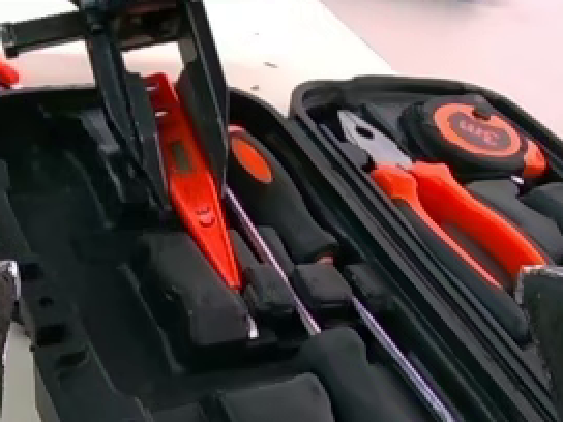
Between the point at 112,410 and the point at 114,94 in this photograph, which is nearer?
the point at 112,410

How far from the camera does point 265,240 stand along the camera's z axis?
30.8 centimetres

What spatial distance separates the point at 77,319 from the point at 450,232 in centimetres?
17.3

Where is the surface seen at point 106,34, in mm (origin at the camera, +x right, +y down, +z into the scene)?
(-65, -65, 301)

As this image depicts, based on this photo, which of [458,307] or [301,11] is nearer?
[458,307]

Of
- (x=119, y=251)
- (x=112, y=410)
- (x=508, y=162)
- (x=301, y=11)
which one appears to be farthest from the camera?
(x=301, y=11)

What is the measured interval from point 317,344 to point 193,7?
5.34 inches

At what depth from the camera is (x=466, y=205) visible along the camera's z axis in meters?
0.351

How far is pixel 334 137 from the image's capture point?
0.366 meters

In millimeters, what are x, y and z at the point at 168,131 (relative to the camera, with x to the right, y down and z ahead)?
(-44, -31, 317)

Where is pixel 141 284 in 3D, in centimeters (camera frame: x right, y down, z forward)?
(-4.8, 2.5, 27.7)

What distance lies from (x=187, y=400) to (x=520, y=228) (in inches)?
6.59

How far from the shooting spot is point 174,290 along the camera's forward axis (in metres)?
0.268

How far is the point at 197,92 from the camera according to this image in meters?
0.316

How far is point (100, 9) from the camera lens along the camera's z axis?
293 millimetres

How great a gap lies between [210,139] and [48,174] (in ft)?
0.219

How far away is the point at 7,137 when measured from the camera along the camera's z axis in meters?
0.318

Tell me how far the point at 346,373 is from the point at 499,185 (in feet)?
0.535

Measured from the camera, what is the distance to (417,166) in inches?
14.66

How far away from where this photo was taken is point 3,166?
0.941ft

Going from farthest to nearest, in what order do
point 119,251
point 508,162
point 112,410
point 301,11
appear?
point 301,11, point 508,162, point 119,251, point 112,410

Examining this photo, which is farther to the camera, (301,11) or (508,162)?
(301,11)

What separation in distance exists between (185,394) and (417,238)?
11.8cm
